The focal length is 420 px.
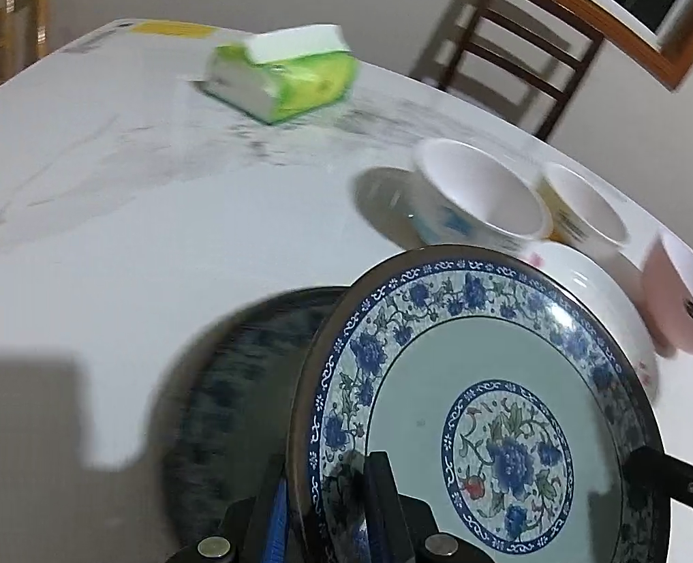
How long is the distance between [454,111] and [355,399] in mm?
547

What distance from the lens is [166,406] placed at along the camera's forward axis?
18.7 cm

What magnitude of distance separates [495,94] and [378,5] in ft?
1.391

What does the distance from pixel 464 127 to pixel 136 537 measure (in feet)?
1.865

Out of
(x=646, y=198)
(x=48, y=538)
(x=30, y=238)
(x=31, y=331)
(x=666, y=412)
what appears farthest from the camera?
(x=646, y=198)

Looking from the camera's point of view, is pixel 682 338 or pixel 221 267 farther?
pixel 682 338

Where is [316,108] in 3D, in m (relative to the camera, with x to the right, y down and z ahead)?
(-0.030, -0.187, 0.421)

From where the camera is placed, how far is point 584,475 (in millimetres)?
155

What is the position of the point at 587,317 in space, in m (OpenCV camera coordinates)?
(0.126, 0.014, 0.194)

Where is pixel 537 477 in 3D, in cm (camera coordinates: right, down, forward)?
(8.1, 7.7, 14.7)

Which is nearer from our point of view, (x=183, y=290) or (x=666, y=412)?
(x=183, y=290)

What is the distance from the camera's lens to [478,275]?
18.2cm

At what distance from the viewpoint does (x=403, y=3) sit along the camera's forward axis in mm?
953

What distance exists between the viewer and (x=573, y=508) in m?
0.144

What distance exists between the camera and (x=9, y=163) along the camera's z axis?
0.265 meters

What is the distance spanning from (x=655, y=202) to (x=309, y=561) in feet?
5.576

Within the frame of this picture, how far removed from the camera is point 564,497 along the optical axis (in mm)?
145

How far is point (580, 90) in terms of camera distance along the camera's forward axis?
1.040 meters

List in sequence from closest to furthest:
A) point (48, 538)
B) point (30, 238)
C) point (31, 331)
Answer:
point (48, 538) → point (31, 331) → point (30, 238)

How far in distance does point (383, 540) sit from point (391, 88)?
57.7 centimetres

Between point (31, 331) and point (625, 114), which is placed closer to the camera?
point (31, 331)

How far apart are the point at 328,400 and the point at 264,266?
0.156m

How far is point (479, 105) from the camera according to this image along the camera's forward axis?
115.1 centimetres
